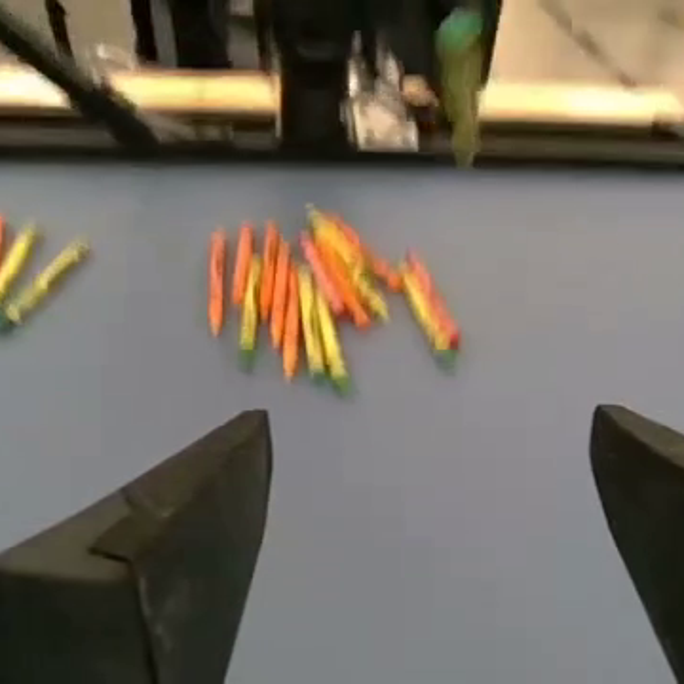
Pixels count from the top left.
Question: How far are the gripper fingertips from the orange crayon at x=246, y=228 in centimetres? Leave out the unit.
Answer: 35

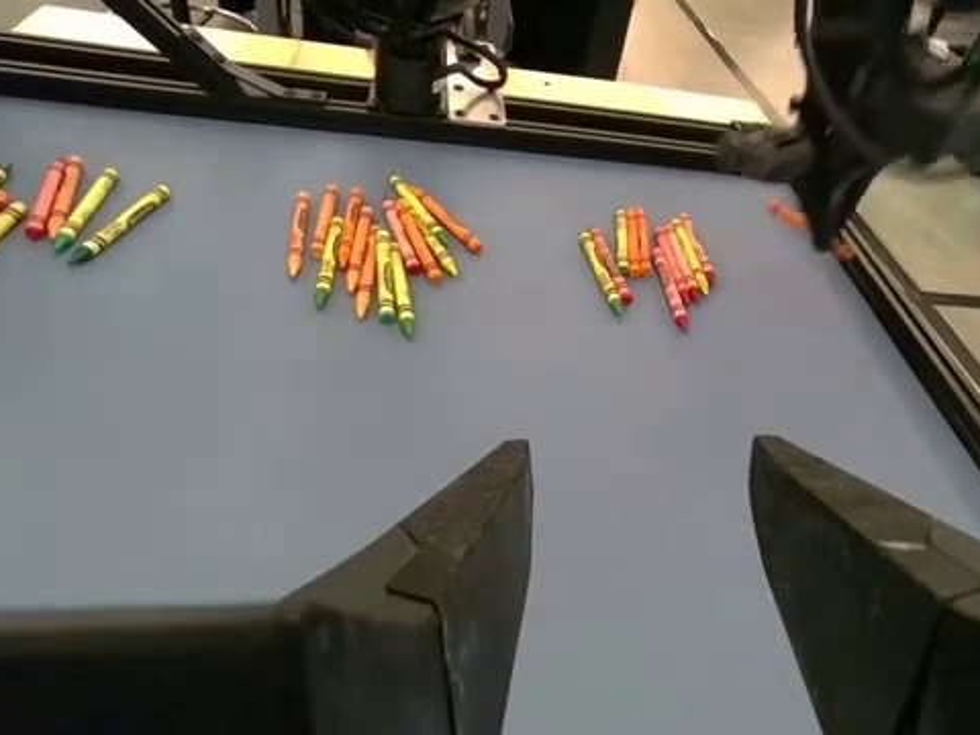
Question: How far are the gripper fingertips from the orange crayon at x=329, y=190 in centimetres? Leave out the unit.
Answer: 45

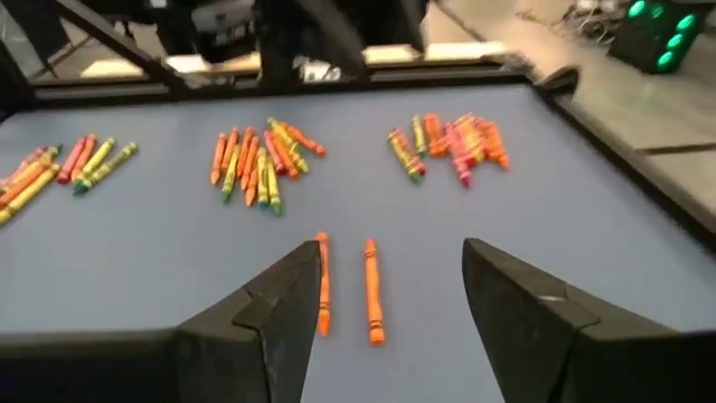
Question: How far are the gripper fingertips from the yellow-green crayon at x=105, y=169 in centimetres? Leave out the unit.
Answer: 38

